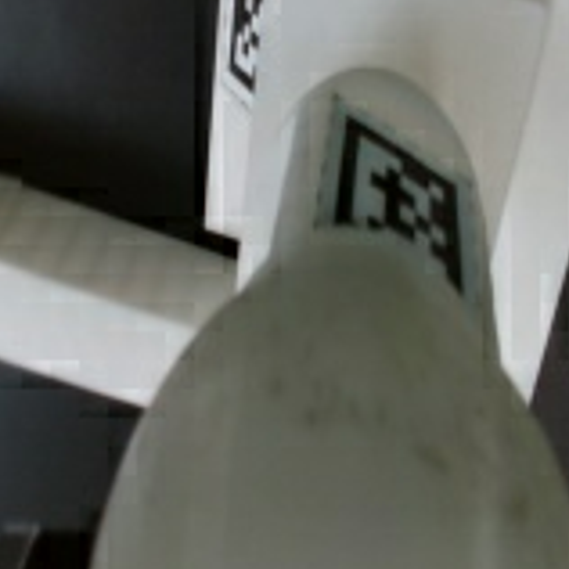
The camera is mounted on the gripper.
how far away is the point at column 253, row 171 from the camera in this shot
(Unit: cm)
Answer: ~12.7 centimeters
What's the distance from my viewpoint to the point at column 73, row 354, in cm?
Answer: ~18.5 centimeters
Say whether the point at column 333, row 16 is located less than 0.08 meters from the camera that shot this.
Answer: no
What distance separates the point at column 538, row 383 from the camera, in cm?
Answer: ~21.0 centimeters
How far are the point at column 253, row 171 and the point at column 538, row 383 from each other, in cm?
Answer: ~13.5 centimeters
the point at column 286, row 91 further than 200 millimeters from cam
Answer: no
